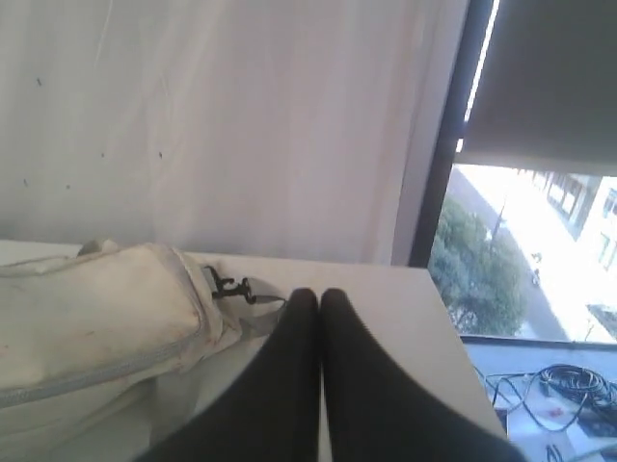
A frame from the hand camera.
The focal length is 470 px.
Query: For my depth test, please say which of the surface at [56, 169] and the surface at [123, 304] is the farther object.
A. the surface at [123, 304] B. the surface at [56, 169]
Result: B
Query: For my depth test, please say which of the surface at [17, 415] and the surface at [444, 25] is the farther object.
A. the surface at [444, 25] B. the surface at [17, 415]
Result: A
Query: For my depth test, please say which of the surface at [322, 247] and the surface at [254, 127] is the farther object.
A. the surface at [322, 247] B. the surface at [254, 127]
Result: A
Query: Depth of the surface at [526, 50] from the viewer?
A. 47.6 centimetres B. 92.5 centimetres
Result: B
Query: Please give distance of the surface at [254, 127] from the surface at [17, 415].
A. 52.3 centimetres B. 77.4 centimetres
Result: A
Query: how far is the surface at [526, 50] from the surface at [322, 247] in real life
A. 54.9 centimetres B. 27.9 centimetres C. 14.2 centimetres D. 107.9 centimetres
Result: A
